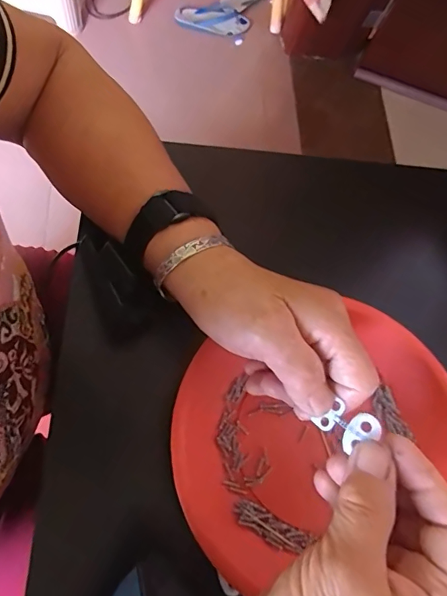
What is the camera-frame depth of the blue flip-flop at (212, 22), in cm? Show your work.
Opposite edges: (176, 9), (249, 28)
True size parallel to the image plane ≈ 24.9 cm
Size in the image = √((249 − 176)² + (28 − 9)²) = 75 px
Focal length ≈ 450 px
Depth = focal length × true size ÷ size in the image = 450 × 24.9 ÷ 75 = 149.4 cm
